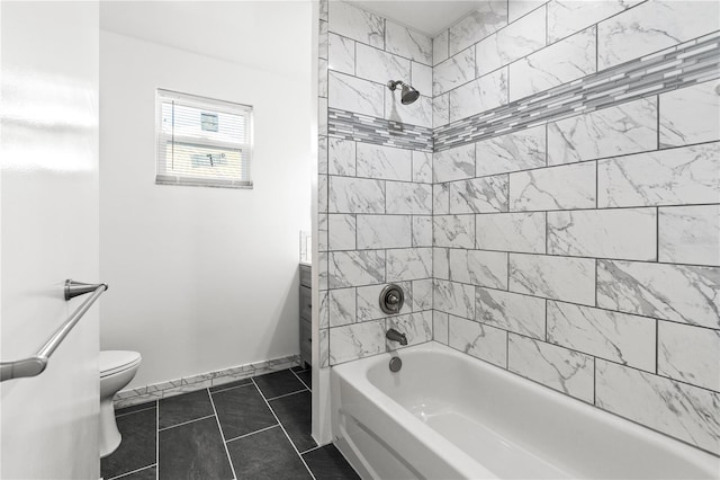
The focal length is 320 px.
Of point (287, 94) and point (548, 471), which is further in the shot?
point (287, 94)

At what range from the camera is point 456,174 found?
202 centimetres

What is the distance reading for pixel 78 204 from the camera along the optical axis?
34.3 inches

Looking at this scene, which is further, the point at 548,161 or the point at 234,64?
the point at 234,64

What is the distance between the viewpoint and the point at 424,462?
1.16m

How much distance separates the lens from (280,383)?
255 cm

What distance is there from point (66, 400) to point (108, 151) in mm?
2000

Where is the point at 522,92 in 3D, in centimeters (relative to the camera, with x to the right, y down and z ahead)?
(83, -75, 165)

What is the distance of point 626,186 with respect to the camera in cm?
128

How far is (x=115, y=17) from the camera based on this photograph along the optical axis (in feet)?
6.78

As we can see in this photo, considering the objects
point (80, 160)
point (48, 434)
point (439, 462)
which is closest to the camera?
point (48, 434)

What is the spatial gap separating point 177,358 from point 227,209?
1199 mm

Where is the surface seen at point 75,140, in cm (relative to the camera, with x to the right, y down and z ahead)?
(-74, -26, 84)

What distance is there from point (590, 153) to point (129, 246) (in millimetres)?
2790

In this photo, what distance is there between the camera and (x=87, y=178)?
0.97 metres

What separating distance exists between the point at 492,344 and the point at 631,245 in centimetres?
85

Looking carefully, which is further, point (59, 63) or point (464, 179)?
point (464, 179)

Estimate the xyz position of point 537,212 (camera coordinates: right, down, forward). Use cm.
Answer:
(87, -14, 159)

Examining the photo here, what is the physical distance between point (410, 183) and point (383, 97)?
550 millimetres

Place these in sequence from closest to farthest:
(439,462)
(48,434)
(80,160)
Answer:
(48,434) → (80,160) → (439,462)

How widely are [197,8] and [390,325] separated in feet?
7.55

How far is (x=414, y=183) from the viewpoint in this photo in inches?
83.0

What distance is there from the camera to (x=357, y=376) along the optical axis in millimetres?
1703
